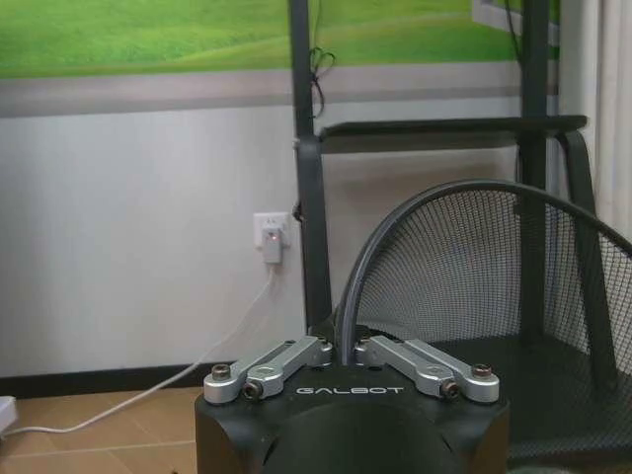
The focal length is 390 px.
The spot at pixel [311, 229] sits 694 mm from the camera.
Measured from the camera, the spot at pixel [180, 421] is 845 mm away.
The camera is separated from the spot at pixel [506, 35] by 948 mm.
Relative to the camera, the spot at pixel [233, 199] sits at a depth of 958 mm.
From the viewpoint of this photo, the spot at pixel [203, 315] is 986 mm away.
